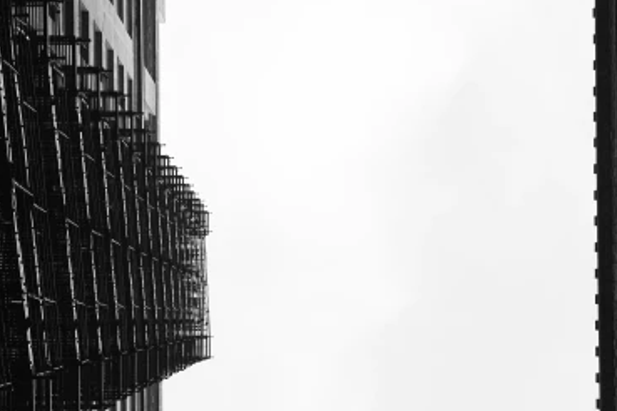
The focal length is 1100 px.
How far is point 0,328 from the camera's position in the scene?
2356 cm

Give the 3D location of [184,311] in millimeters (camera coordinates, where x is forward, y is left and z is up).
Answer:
(56002, 6231, -5388)

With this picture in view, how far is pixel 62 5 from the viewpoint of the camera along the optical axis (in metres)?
38.2

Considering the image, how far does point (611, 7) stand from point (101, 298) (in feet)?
61.2

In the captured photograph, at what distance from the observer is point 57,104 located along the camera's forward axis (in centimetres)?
3154

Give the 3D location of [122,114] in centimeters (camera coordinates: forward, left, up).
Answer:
(4192, 691, 338)

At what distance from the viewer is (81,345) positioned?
31.5 meters

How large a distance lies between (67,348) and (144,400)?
23991 mm

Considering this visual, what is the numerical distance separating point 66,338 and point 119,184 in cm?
1106

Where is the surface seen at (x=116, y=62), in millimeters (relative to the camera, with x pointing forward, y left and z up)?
(49798, 8483, 6306)

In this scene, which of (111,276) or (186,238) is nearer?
(111,276)

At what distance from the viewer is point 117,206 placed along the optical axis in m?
39.9

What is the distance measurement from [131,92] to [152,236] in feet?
28.9

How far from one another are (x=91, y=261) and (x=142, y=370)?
9544 mm

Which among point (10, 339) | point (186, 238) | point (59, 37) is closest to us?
point (10, 339)

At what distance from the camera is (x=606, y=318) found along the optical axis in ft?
108

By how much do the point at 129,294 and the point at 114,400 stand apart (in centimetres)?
491

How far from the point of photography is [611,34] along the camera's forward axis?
3344cm

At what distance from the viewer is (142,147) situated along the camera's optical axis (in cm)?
4673

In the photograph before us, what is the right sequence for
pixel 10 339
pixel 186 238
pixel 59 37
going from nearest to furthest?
pixel 10 339
pixel 59 37
pixel 186 238

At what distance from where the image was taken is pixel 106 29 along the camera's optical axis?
47146mm
